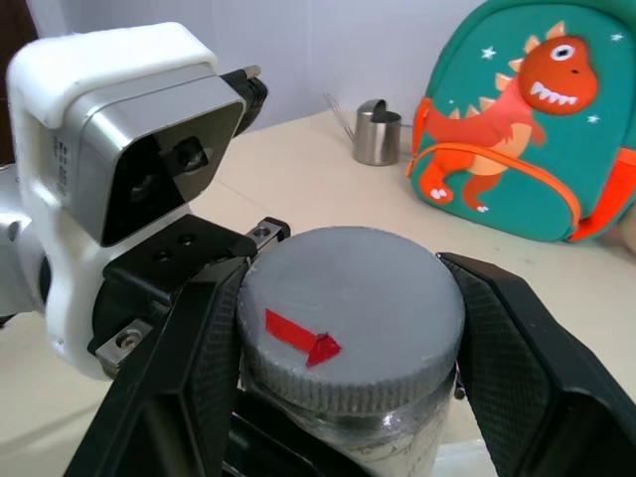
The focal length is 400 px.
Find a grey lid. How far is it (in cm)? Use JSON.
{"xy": [361, 285], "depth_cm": 8.7}
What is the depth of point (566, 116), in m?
0.414
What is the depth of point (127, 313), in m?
0.119
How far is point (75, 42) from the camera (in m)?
0.084
